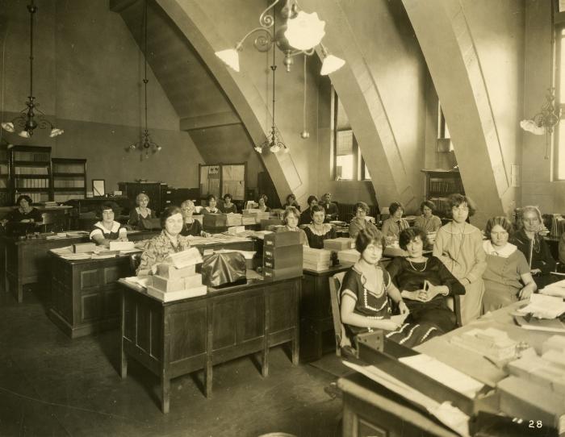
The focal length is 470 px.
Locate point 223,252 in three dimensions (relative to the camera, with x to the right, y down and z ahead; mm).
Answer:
(-491, 288, 3971)

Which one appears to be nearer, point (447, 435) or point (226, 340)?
point (447, 435)

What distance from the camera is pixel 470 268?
4.42 metres

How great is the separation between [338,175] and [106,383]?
414 inches

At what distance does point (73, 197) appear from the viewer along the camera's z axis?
13.7 meters

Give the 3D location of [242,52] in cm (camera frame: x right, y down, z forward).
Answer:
(-101, -418, 1193)

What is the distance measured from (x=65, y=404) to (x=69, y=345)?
141 centimetres

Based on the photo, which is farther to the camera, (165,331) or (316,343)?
(316,343)

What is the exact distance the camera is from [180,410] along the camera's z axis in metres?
3.59

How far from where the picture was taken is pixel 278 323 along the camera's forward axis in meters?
4.29

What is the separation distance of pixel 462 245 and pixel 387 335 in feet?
5.54

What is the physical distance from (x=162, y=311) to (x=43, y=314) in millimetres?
3326

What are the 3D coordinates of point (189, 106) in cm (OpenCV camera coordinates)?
(-312, -374, 1582)

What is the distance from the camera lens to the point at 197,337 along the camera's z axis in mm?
3725

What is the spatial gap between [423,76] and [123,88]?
933 centimetres

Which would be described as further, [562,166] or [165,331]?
[562,166]

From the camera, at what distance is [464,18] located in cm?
790

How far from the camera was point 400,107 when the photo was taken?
1073 centimetres

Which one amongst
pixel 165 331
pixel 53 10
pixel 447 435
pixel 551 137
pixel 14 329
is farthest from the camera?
pixel 53 10

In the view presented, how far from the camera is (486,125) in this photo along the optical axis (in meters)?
8.73

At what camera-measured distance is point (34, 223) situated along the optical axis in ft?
26.9

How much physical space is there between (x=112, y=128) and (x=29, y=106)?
16.9ft

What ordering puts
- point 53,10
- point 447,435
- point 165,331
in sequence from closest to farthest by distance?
1. point 447,435
2. point 165,331
3. point 53,10
